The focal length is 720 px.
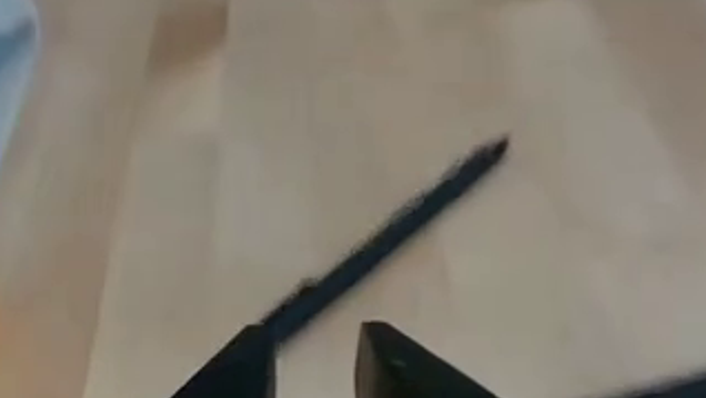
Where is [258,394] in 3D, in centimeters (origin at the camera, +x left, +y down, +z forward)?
(1.0, 2.2, 7.8)

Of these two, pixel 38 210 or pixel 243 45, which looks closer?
pixel 38 210

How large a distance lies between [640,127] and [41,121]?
29.1 centimetres

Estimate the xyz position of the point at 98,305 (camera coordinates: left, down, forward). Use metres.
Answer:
(0.103, 0.043, 0.279)

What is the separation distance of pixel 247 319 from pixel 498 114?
141 millimetres

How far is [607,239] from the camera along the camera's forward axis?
26.9 cm

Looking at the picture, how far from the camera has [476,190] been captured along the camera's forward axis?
294 millimetres

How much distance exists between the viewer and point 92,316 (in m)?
0.276

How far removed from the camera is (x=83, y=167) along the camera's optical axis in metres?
0.341

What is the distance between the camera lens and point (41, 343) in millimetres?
270

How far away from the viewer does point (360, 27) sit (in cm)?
38.5

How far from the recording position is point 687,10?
0.352m

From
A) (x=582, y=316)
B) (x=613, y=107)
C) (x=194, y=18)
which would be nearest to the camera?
(x=582, y=316)

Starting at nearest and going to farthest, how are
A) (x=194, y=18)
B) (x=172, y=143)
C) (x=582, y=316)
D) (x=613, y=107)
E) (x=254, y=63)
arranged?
(x=582, y=316) < (x=613, y=107) < (x=172, y=143) < (x=254, y=63) < (x=194, y=18)

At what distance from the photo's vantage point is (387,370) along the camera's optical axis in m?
0.088

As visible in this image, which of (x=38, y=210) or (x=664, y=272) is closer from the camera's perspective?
(x=664, y=272)

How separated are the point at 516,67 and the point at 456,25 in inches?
1.84

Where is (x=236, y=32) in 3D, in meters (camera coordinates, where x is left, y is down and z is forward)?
(0.066, -0.093, 0.402)

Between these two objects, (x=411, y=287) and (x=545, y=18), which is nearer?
(x=411, y=287)

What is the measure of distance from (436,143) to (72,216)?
167mm

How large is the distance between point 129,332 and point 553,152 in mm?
183

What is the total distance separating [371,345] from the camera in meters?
0.098

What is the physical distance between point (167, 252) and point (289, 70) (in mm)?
123
